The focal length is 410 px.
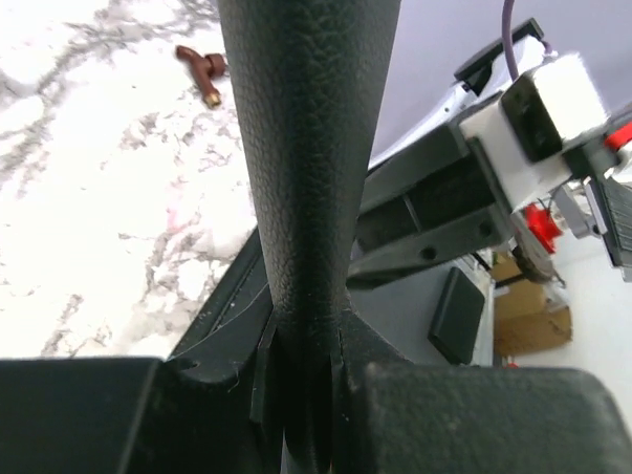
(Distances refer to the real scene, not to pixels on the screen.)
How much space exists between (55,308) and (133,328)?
0.255 feet

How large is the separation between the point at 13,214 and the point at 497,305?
2408mm

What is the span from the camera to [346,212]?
0.063 meters

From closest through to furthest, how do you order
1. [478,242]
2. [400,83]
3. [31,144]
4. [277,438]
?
[277,438]
[478,242]
[31,144]
[400,83]

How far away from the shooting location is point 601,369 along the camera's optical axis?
7.004 ft

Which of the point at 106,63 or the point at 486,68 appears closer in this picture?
the point at 486,68

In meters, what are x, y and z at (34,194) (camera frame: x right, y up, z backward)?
(-0.297, 0.045, -0.434)

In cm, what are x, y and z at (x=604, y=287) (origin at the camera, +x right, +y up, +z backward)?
(170.8, -30.0, -236.8)

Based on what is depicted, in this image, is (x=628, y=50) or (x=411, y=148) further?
(x=628, y=50)

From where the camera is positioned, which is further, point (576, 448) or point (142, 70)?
point (142, 70)

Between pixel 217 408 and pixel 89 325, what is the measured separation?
1.434 ft

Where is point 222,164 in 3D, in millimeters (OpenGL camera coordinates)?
(-141, 110, -625)

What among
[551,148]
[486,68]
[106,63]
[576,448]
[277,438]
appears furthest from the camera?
[106,63]

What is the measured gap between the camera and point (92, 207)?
1.541 feet

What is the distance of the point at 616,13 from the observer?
1.935 ft

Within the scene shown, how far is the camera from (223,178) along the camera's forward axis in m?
0.615

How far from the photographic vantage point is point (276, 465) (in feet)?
0.322

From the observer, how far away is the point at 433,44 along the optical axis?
2.326ft

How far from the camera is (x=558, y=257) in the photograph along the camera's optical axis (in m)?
2.716

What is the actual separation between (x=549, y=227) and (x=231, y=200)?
3.973 ft

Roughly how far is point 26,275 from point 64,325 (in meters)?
0.061

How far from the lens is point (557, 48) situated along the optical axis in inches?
25.40

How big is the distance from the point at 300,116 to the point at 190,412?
36mm
